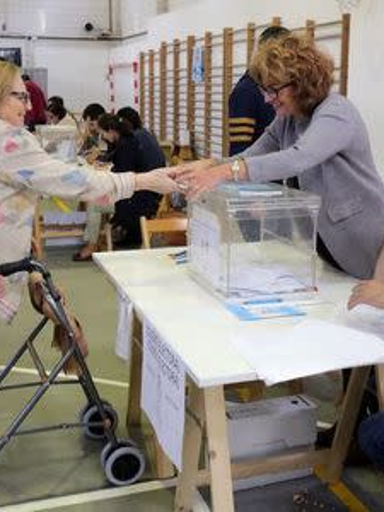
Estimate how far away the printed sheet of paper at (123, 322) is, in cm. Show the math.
Edge pixels: (126, 297), (122, 359)
Real size ≈ 21.3 cm
Apparent size = sqrt((126 - 122)^2 + (359 - 297)^2) = 62 px
Focal length ≈ 680 px
Depth = focal length * real size / apparent size = 680 * 21.3 / 62 = 233.6 cm
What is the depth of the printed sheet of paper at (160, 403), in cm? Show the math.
Edge pixels: (145, 321), (179, 468)
Real size ≈ 38.7 cm
Apparent size = sqrt((179 - 145)^2 + (468 - 321)^2) = 151 px
Depth = focal length * real size / apparent size = 680 * 38.7 / 151 = 174.3 cm
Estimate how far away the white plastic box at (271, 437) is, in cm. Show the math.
Edge pixels: (271, 398), (271, 484)
Real size ≈ 27.4 cm
Apparent size = 484 - 398 = 86 px
Depth = focal length * real size / apparent size = 680 * 27.4 / 86 = 216.7 cm
